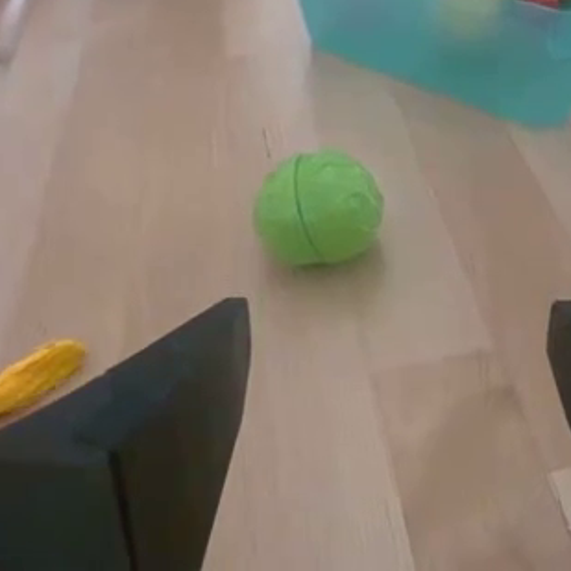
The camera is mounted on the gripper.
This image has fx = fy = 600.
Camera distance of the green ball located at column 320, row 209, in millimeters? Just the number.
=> 235
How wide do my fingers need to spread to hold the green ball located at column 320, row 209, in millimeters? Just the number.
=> 53
